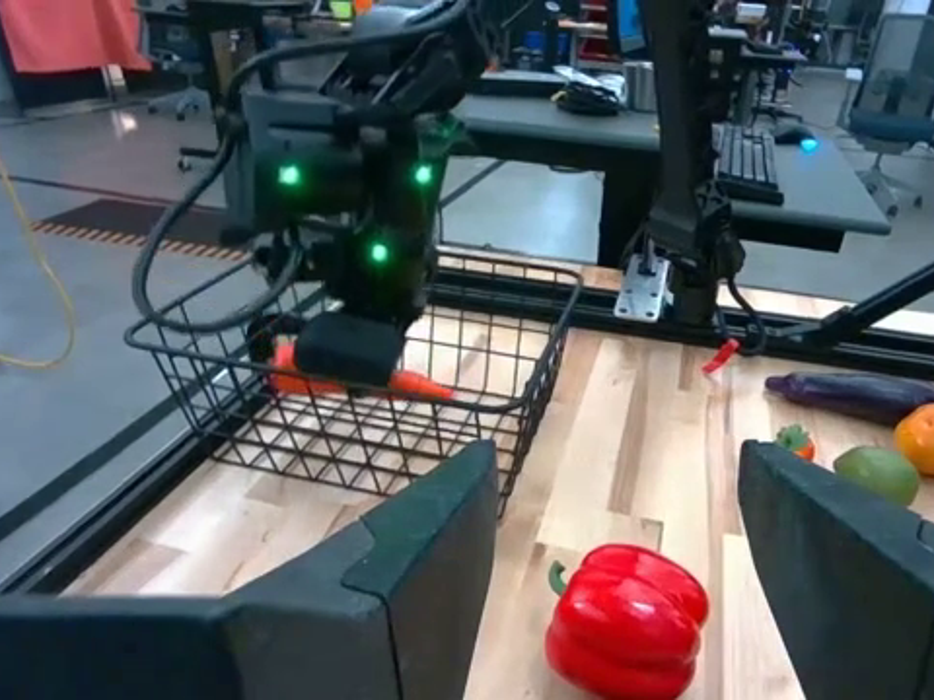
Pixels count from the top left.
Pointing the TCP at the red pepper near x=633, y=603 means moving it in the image down.
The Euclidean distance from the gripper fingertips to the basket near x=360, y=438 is forty-two centimetres.
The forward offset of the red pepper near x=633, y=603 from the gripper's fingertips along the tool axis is seventeen centimetres.
